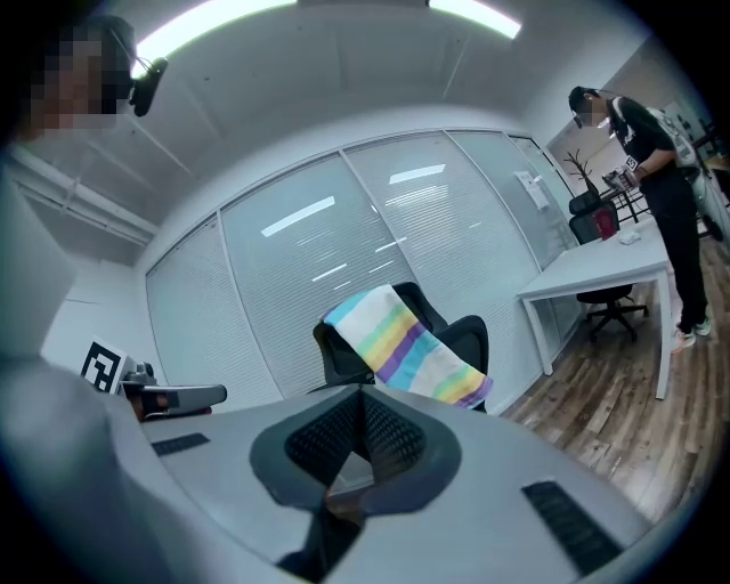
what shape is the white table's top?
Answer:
rectangular
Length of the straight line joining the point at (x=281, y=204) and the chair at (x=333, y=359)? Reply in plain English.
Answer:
About 1.123 m.
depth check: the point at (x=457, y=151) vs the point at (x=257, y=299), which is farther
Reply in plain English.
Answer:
The more distant is the point at (x=457, y=151).
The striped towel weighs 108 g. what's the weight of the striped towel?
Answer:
108 g
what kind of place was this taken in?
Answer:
an office-like room
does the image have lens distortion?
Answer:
yes, strong fisheye distortion
